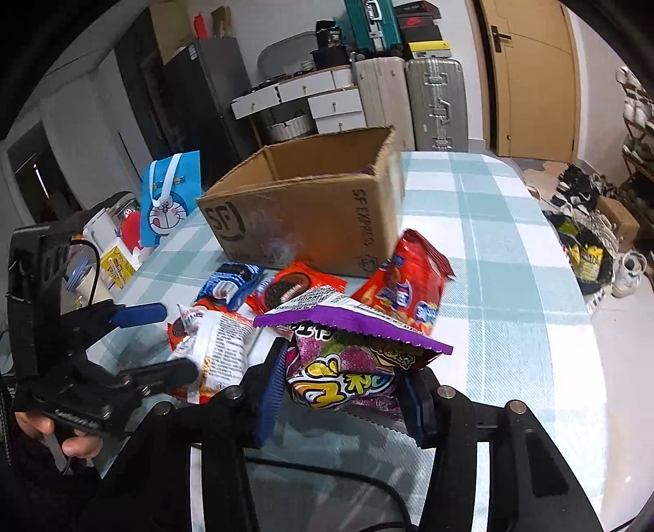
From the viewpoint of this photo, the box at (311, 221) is 0.22 m away.
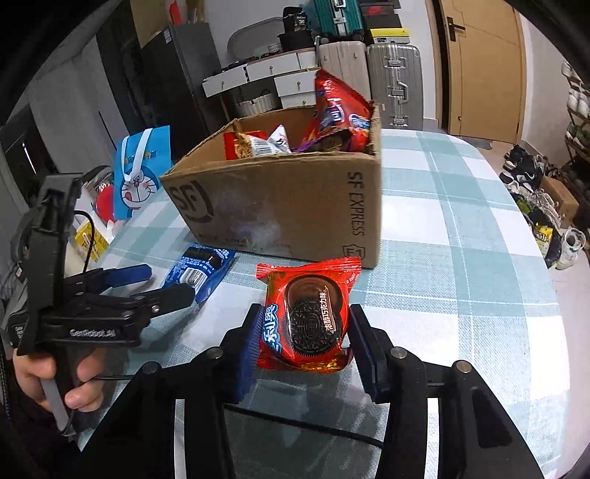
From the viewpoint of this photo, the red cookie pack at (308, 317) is 0.11 m away.
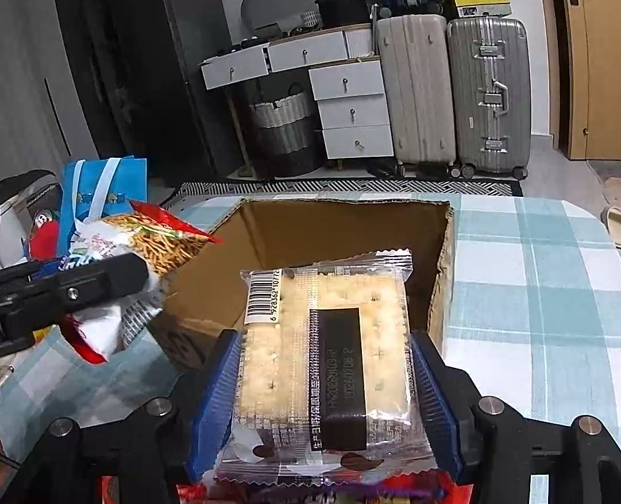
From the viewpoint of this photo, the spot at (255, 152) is 2.26 m away.
